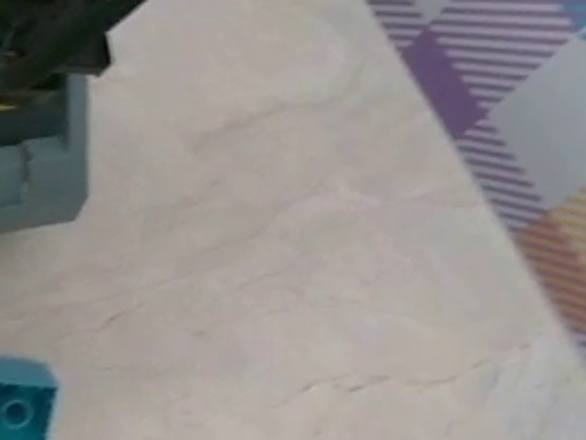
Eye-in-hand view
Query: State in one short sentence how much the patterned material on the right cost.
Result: I can't tell its price from the photo.
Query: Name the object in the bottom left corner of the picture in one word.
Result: Block
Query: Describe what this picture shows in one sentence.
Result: A pale, marbled surface fills most of the view, with a patterned checked and striped cloth at the upper right, a teal block at the lower left corner, and part of a grey and black object at the upper left.
Query: From the camera, how far is the small blue cube at pixel column 14, row 401? Round it. Reply in plain English.
Result: Depth: 0.35 meters.
